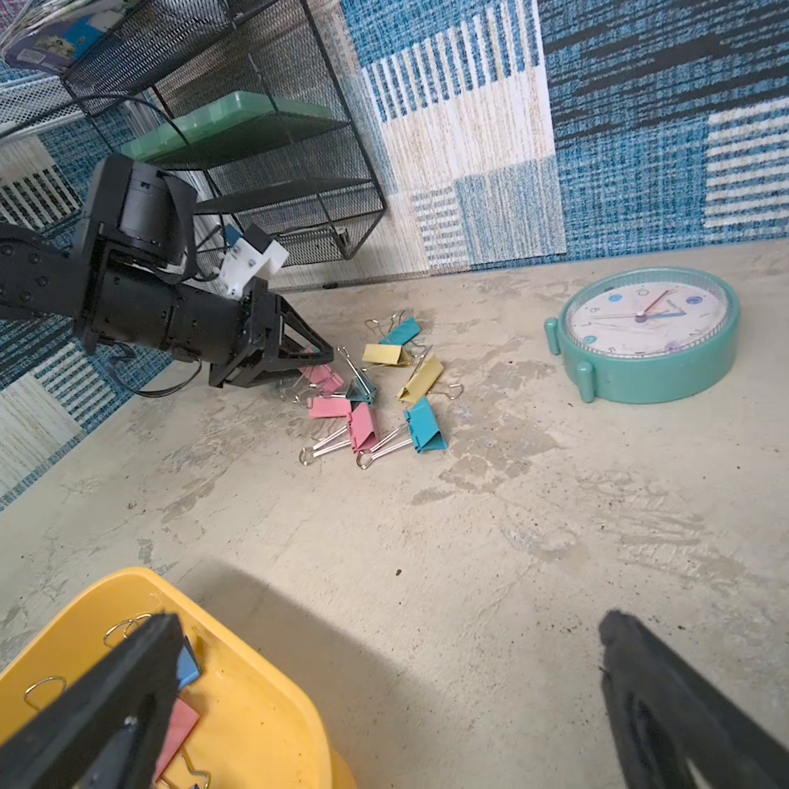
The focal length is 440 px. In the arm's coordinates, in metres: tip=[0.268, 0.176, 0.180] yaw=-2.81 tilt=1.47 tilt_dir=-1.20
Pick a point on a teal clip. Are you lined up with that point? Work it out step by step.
Teal clip: at (425, 431)
Going straight down, the gripper lands: below the image
Error right in the image ~ -0.022 m
Error up in the image ~ 0.248 m
Image right, in the arm's axes = (cos(yaw), sin(yaw)) = (cos(-2.81), sin(-2.81)) = (-0.946, -0.326)
Image up, in the arm's axes = (-sin(yaw), cos(yaw)) = (0.326, -0.946)
Move = error right * image right + error up * image up = -0.022 * (-0.946, -0.326) + 0.248 * (0.326, -0.946) = (0.102, -0.227) m
Goal = tip + move = (0.268, 0.176) + (0.102, -0.227) = (0.370, -0.051) m
Distance to move = sqrt(0.102**2 + (-0.227)**2) = 0.249 m
Lined up (within 0.02 m)? 0.249 >= 0.02, so no
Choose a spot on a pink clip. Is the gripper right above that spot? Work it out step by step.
Pink clip: at (359, 423)
Going straight down, the gripper lands: below the image
Error right in the image ~ -0.084 m
Error up in the image ~ 0.286 m
Image right, in the arm's axes = (cos(yaw), sin(yaw)) = (cos(-2.81), sin(-2.81)) = (-0.946, -0.326)
Image up, in the arm's axes = (-sin(yaw), cos(yaw)) = (0.326, -0.946)
Move = error right * image right + error up * image up = -0.084 * (-0.946, -0.326) + 0.286 * (0.326, -0.946) = (0.173, -0.243) m
Goal = tip + move = (0.268, 0.176) + (0.173, -0.243) = (0.441, -0.067) m
Distance to move = sqrt(0.173**2 + (-0.243)**2) = 0.298 m
Lined up (within 0.02 m)? 0.298 >= 0.02, so no
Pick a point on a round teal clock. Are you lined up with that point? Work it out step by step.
Round teal clock: at (640, 335)
Going straight down, the gripper lands: below the image
Error right in the image ~ 0.159 m
Error up in the image ~ 0.258 m
Image right, in the arm's axes = (cos(yaw), sin(yaw)) = (cos(-2.81), sin(-2.81)) = (-0.946, -0.326)
Image up, in the arm's axes = (-sin(yaw), cos(yaw)) = (0.326, -0.946)
Move = error right * image right + error up * image up = 0.159 * (-0.946, -0.326) + 0.258 * (0.326, -0.946) = (-0.066, -0.296) m
Goal = tip + move = (0.268, 0.176) + (-0.066, -0.296) = (0.202, -0.120) m
Distance to move = sqrt((-0.066)**2 + (-0.296)**2) = 0.303 m
Lined up (within 0.02 m)? 0.303 >= 0.02, so no
